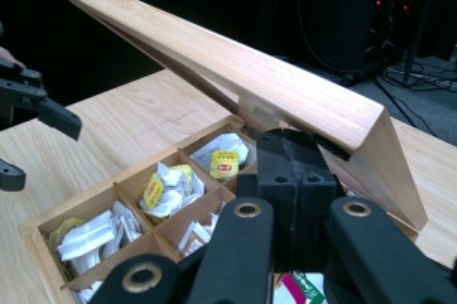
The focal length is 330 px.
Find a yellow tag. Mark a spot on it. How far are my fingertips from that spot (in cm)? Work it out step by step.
Where the fingertips would meet: pixel (281, 150), depth ≈ 11.2 cm
Yellow tag: pixel (224, 168), depth ≈ 33.2 cm
Forward = object depth − fingertip depth = 33.2 − 11.2 = 22.0 cm
Right of the fingertips ≈ -4.1 cm
Down from the fingertips ≈ 3.1 cm
Distance = √(forward² + right² + down²) = √(22.0² + (-4.1)² + 3.1²) = 22.6 cm
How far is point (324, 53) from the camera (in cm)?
173.1
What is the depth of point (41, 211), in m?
0.365
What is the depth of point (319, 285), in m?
0.222
